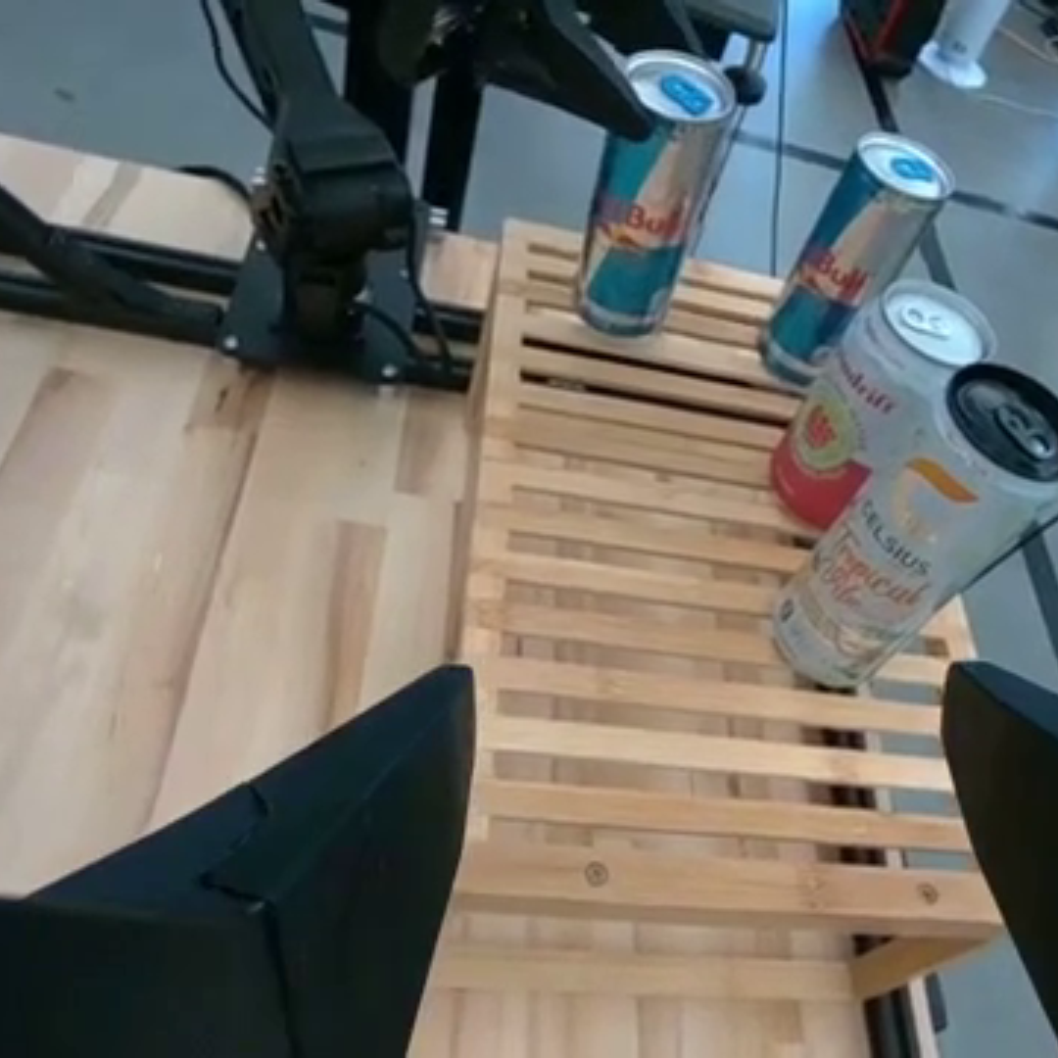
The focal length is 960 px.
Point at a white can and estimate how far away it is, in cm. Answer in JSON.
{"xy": [941, 509], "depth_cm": 33.8}
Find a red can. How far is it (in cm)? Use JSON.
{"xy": [921, 336], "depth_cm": 41.2}
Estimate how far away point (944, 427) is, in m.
0.330
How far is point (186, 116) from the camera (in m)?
2.058
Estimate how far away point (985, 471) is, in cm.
32.2
